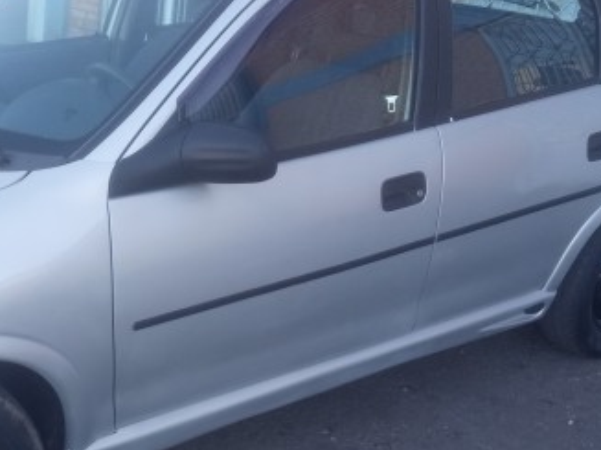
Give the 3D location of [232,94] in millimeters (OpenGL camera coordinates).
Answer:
(-188, 356, -3272)

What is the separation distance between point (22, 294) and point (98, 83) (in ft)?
2.46

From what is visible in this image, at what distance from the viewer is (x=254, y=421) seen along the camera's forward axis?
4.24 m

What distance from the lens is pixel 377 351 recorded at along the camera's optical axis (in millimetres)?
3886

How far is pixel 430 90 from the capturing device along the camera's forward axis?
379 centimetres

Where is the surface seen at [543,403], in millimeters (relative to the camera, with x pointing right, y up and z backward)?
(908, -678, -4643)

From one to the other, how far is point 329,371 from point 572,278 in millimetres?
1351

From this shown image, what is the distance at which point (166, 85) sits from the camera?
316cm

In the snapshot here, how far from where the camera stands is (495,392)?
469 cm

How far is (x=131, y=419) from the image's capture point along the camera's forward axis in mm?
3239

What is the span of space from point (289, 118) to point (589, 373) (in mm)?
2116

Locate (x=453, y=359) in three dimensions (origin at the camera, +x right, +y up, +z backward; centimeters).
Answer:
(61, -55, -495)

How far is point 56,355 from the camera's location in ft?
9.62

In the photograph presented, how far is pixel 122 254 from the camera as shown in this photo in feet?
9.85

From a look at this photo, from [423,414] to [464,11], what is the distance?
147 cm

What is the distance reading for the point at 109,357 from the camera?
3.06 meters
